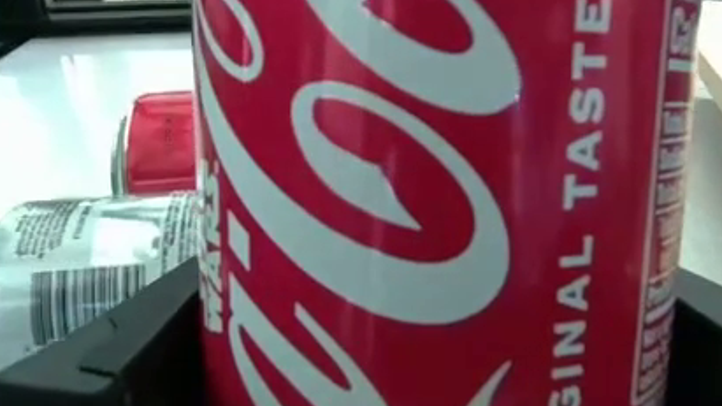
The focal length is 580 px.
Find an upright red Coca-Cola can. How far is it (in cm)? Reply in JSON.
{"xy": [438, 180], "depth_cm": 5.5}
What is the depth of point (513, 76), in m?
0.054
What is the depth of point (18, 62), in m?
0.473
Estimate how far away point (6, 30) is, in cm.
51.5
